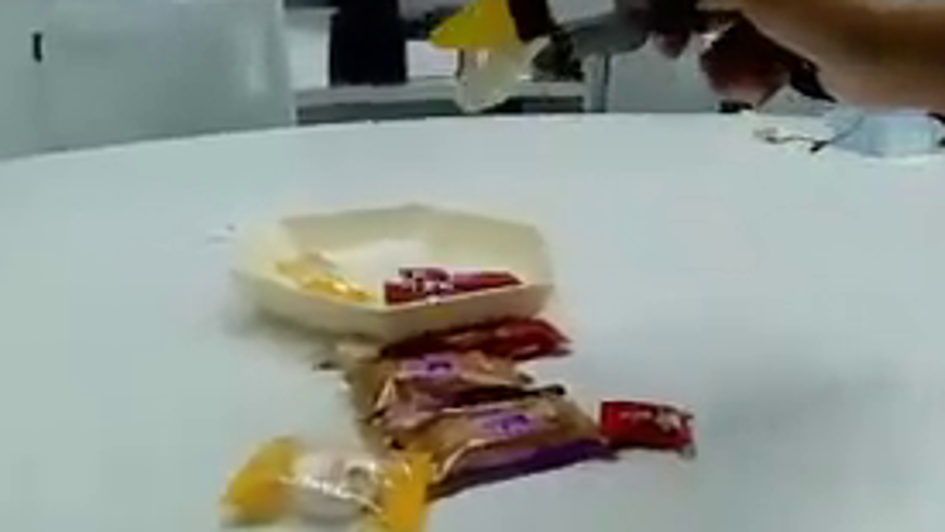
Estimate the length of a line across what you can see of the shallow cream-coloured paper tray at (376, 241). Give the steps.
Real size ~ 20.5 cm
Edges: (246, 286), (547, 261)
Size in the image = sqrt((547 - 246)**2 + (286 - 261)**2) = 302 px
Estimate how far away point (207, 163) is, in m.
0.931
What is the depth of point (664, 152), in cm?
105.6
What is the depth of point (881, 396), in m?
0.354
